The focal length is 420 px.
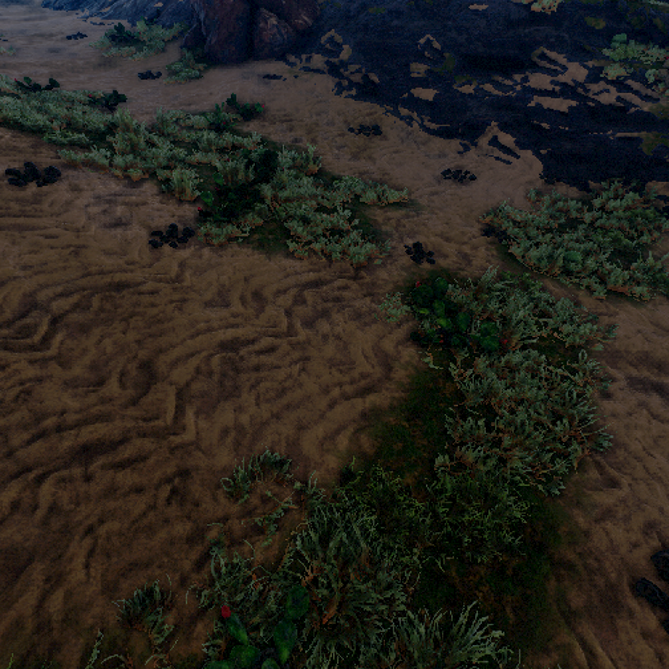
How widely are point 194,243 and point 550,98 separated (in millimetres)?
8911

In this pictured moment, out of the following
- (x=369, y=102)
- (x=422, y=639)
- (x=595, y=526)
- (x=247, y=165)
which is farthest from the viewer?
(x=369, y=102)

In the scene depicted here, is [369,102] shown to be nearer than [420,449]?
No

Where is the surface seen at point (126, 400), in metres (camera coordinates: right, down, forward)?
(-1.50, 0.48, 3.09)

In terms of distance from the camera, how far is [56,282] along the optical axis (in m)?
4.05

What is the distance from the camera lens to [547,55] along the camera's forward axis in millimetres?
10519

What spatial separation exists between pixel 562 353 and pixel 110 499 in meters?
4.13

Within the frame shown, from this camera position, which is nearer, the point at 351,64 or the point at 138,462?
the point at 138,462

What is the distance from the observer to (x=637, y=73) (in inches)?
373

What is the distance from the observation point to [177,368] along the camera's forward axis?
134 inches

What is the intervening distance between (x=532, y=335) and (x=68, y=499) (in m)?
4.19

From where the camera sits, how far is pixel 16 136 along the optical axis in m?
6.49

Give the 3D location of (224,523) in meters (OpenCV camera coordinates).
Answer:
(-0.63, 1.10, 2.45)

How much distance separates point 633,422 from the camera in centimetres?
358

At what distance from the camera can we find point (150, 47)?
14.1 meters

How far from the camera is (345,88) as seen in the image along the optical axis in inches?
447

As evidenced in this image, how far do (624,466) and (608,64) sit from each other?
10633mm

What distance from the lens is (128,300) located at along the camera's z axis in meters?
4.02

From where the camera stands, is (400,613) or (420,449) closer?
(400,613)

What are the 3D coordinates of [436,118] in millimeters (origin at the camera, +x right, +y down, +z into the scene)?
(2415, -5093, 10132)

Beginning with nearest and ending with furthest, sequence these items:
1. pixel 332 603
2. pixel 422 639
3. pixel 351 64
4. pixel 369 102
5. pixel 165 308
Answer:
1. pixel 422 639
2. pixel 332 603
3. pixel 165 308
4. pixel 369 102
5. pixel 351 64

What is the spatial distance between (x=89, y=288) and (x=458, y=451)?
3615 mm

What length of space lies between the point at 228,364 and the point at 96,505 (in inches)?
55.1
